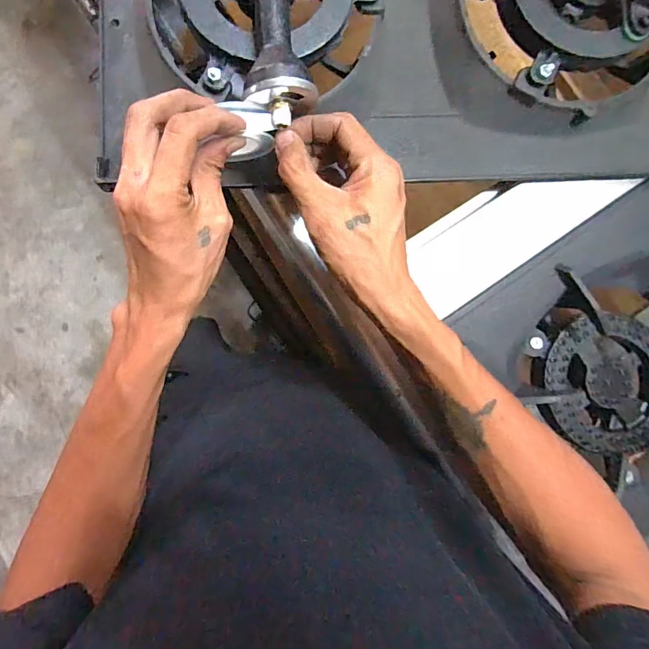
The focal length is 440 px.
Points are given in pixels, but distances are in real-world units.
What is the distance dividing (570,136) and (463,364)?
0.765 ft

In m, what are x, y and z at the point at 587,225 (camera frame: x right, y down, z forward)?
(0.234, -0.095, 0.415)

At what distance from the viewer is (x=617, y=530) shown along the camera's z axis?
12.73 inches

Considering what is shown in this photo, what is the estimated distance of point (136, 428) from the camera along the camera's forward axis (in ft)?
0.977

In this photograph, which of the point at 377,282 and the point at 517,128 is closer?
the point at 377,282

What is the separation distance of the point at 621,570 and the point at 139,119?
39.2 cm

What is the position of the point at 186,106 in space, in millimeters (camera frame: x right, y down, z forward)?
(-88, -139, 251)

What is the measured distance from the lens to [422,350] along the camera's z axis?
29.9 centimetres

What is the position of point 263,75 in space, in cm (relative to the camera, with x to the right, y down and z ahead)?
(-3.9, -15.9, 25.3)

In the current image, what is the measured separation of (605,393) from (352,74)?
0.381m

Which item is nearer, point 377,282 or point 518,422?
point 377,282

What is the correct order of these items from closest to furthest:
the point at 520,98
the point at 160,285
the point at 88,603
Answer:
the point at 160,285, the point at 88,603, the point at 520,98

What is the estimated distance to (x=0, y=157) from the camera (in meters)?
1.206

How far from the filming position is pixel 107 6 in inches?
12.28

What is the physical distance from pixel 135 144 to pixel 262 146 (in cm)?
9.4

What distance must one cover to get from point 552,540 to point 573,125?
312mm

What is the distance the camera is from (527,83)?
347mm

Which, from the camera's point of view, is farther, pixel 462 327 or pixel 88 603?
pixel 462 327

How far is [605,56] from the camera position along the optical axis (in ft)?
1.143

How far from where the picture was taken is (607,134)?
0.387 m

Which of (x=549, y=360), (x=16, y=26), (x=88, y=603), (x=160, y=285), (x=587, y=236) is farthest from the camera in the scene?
(x=16, y=26)

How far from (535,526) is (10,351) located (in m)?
1.424

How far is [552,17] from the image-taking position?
13.31 inches
